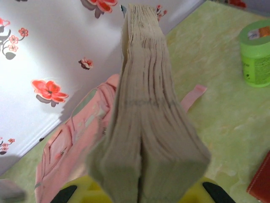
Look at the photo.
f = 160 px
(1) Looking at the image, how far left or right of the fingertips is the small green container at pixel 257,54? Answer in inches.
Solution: right 6.8 in
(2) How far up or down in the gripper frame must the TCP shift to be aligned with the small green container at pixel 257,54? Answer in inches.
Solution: up 1.4 in
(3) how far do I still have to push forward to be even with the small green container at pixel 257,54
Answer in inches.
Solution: 6.7 in
